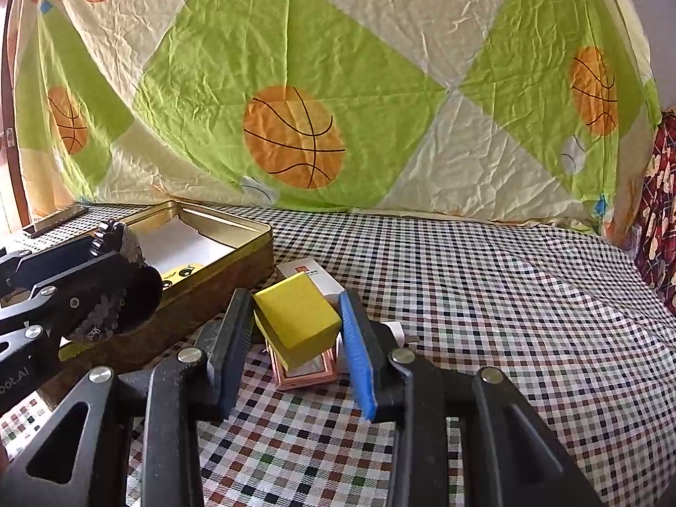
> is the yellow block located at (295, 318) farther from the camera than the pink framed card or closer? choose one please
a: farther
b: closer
b
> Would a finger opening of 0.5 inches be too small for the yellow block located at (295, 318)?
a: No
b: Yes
b
